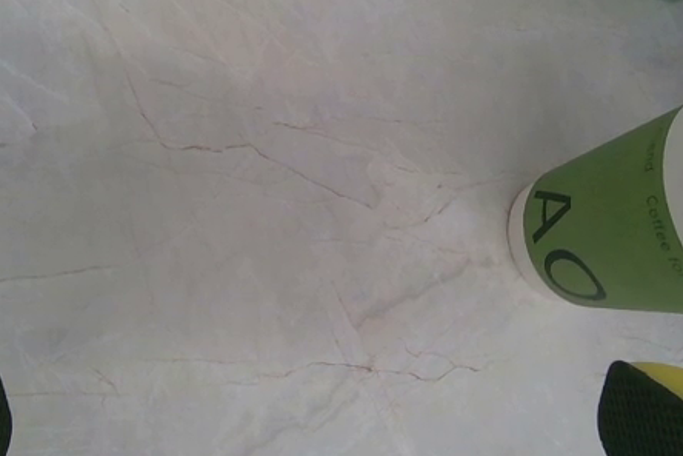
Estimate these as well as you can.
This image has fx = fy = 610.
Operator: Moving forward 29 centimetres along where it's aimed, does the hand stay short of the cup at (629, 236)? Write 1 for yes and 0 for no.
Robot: 0
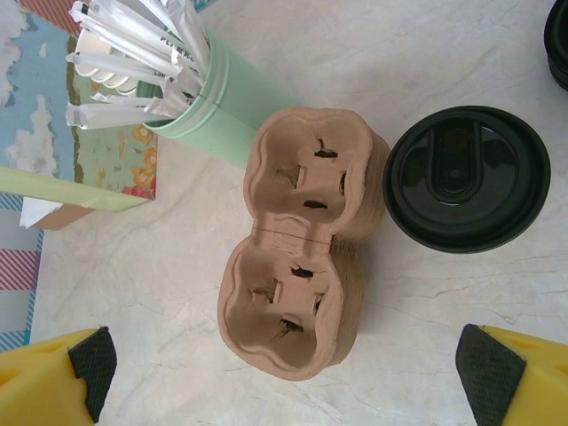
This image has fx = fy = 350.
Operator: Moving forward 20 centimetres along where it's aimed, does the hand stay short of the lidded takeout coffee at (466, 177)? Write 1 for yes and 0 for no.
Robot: 0
